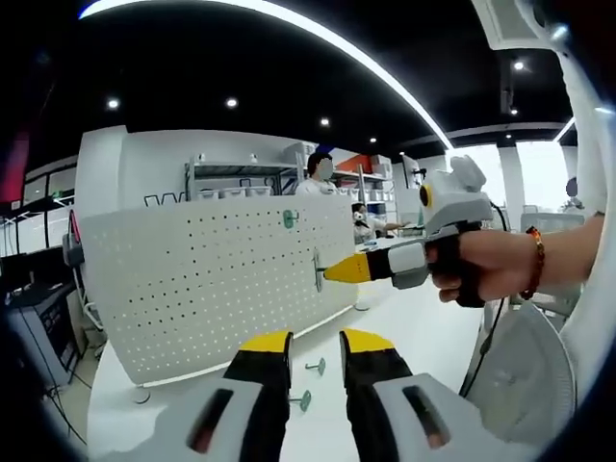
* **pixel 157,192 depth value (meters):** 2.03
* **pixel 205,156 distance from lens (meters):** 2.48
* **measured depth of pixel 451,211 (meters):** 0.15
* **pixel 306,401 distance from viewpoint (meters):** 0.26
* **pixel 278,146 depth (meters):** 3.32
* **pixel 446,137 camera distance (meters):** 3.49
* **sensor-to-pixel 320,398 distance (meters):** 0.28
